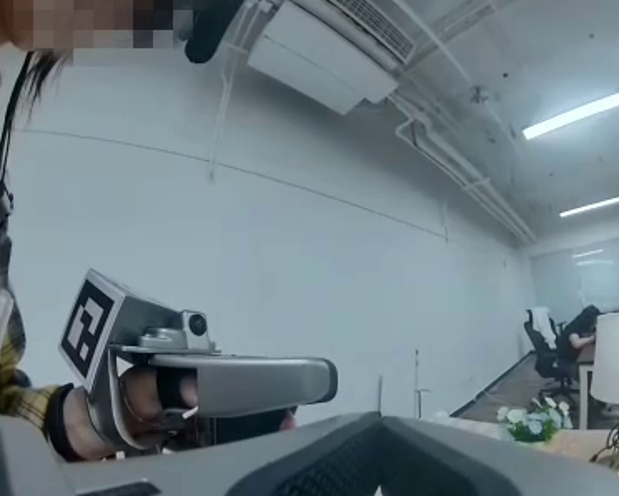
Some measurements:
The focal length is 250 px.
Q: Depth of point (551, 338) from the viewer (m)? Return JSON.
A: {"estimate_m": 1.89}
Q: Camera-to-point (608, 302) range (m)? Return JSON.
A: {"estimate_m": 2.48}
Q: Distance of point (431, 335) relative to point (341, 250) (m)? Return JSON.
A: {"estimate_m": 1.25}
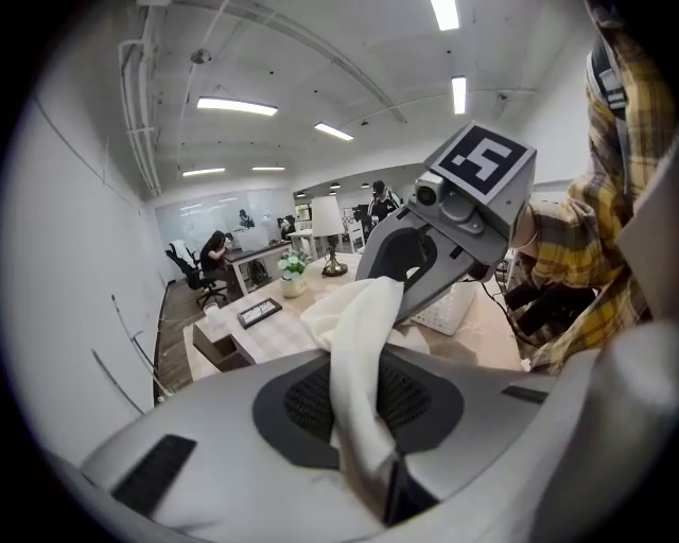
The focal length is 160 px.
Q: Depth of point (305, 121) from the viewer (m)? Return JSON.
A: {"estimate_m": 3.27}
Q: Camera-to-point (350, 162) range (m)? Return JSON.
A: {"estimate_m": 4.60}
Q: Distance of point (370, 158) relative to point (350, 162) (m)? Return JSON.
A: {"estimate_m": 0.69}
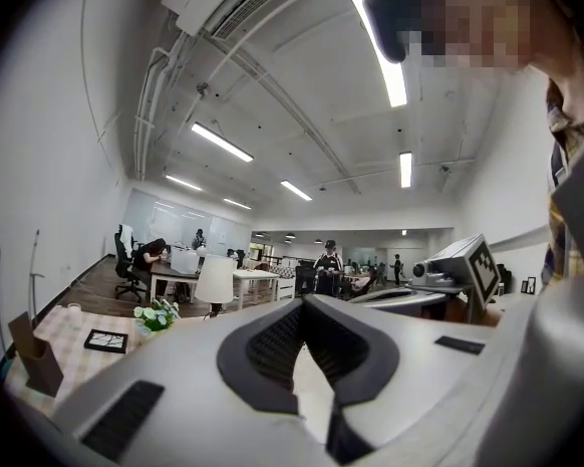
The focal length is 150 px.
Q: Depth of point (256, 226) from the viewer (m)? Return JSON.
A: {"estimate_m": 6.31}
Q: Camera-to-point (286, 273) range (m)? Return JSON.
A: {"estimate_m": 4.08}
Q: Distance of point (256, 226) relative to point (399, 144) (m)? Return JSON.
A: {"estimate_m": 5.62}
